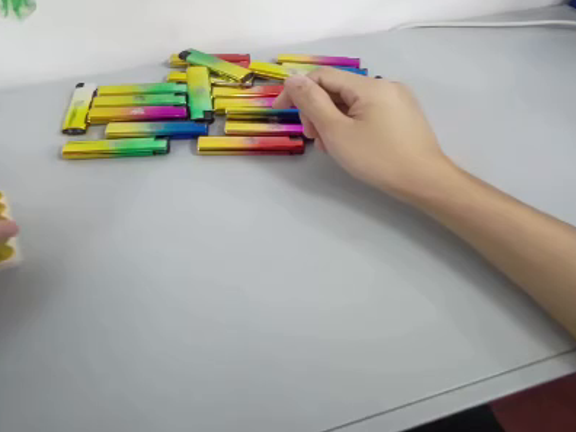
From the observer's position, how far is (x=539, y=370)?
27.3 centimetres

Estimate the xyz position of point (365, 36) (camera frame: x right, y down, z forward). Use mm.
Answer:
(90, -263, 482)

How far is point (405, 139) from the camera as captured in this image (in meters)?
0.27

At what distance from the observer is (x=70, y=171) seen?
32.8 cm

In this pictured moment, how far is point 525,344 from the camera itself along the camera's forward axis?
28.0 centimetres

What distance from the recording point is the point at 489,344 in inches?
11.03

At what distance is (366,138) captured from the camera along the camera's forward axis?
0.27 m

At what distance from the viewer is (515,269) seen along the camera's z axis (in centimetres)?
27.3

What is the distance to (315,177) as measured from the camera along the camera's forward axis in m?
0.33

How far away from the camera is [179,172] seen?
1.083 ft
